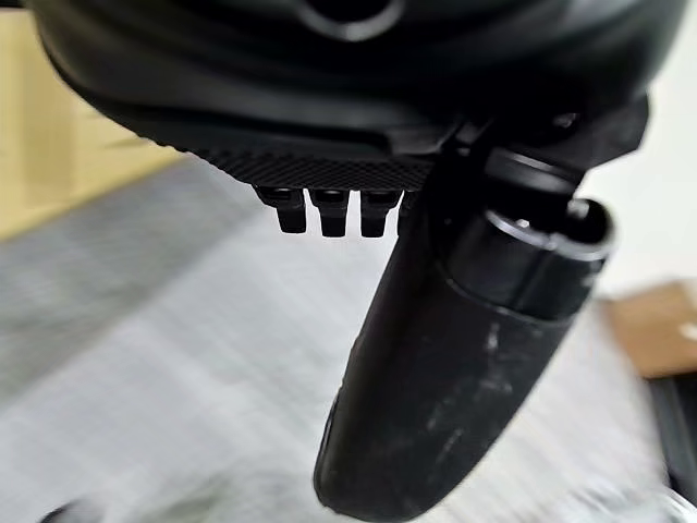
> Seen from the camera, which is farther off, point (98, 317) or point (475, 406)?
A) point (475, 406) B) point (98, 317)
B
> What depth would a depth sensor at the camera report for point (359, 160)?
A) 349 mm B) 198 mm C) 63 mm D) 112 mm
C
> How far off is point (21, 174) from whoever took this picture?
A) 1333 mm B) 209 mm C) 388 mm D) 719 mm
C
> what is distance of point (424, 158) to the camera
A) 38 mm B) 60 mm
B
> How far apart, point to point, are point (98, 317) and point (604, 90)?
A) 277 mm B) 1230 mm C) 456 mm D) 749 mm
D
